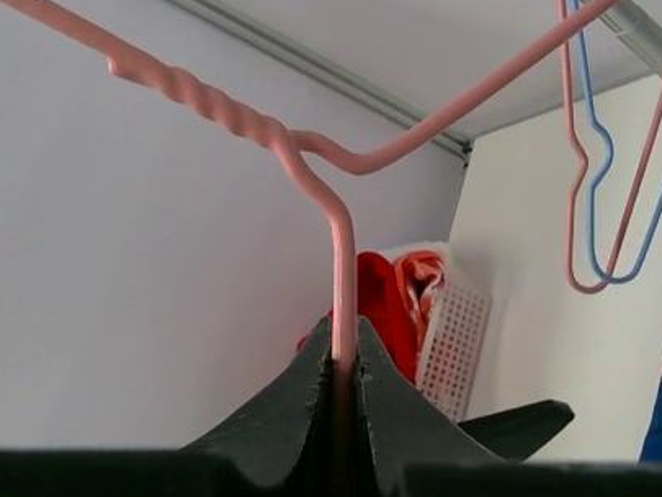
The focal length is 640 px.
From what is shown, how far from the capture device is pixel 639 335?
61.8 cm

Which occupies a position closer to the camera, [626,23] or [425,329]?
[626,23]

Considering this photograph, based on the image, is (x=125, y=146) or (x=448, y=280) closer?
(x=448, y=280)

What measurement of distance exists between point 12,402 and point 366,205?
57.0 cm

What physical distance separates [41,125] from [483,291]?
1.999 ft

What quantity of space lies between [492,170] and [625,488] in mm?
963

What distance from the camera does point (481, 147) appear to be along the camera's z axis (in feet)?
3.31

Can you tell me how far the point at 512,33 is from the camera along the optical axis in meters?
0.78

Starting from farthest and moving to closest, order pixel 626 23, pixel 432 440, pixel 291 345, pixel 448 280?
pixel 291 345 → pixel 448 280 → pixel 626 23 → pixel 432 440

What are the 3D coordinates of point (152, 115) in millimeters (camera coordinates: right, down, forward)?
(-247, -185, 896)

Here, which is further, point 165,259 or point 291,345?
point 291,345

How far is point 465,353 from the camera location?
79.5cm

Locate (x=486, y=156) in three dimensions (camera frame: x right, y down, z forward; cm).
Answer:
(24.4, -14.5, 99.3)

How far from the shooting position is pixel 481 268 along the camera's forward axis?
89.1cm

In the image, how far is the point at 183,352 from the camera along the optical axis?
888 mm

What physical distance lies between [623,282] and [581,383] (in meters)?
0.12

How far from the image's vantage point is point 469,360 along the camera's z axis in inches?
31.65

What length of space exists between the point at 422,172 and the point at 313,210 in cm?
21.8

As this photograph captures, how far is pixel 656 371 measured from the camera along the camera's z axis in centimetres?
58.7

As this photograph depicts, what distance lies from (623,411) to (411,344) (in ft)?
0.78

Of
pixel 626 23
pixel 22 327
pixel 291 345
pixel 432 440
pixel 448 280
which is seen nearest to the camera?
pixel 432 440

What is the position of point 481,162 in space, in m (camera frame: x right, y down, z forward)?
(0.237, -0.135, 0.995)

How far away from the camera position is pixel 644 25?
0.42m
